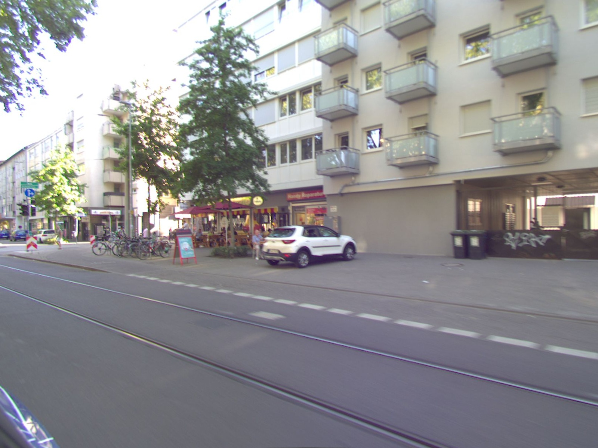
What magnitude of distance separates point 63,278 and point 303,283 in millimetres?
7854

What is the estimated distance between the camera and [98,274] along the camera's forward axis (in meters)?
13.4

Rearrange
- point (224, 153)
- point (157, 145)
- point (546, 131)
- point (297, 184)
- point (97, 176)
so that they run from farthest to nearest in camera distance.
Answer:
point (97, 176)
point (157, 145)
point (297, 184)
point (224, 153)
point (546, 131)

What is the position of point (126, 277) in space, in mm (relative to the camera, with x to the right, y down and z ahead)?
(-5484, 1652, 12068)

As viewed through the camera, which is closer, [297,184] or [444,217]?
[444,217]

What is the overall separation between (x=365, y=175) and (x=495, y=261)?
6882 mm

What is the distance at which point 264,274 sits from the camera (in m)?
12.0

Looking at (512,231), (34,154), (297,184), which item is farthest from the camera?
(34,154)

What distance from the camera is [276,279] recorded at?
1083 cm

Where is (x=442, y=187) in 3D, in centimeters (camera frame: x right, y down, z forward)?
(589, -145, 1509)

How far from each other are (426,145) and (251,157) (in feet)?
25.1

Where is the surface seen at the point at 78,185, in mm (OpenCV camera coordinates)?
(-26931, -4623, 46570)

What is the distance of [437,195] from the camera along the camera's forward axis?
1525 cm

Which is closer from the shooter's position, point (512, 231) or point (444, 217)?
point (512, 231)

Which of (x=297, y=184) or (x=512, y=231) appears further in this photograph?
(x=297, y=184)

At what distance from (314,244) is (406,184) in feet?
17.8

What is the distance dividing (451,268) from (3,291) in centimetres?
1252

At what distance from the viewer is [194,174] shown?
57.1ft

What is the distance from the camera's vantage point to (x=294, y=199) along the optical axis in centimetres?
2179

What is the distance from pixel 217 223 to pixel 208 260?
11145mm

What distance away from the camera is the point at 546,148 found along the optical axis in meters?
12.2

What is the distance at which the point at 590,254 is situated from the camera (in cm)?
1186

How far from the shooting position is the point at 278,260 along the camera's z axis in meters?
12.9
